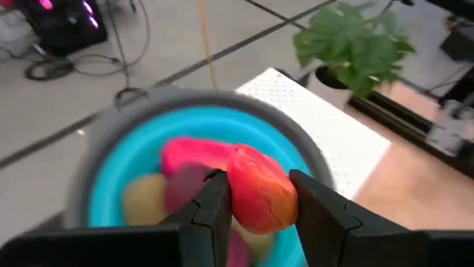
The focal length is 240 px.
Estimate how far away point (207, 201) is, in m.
0.07
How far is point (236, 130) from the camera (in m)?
0.25
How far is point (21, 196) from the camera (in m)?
1.19
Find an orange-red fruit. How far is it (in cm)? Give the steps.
Pixel: (264, 193)
Edges: (258, 151), (268, 232)
Span in pixels = √((268 - 258)² + (232 - 151)²) = 82 px
Physical span ≈ 3.3 cm
Depth = focal length · physical span / span in pixels = 240 · 3.3 / 82 = 9.7 cm
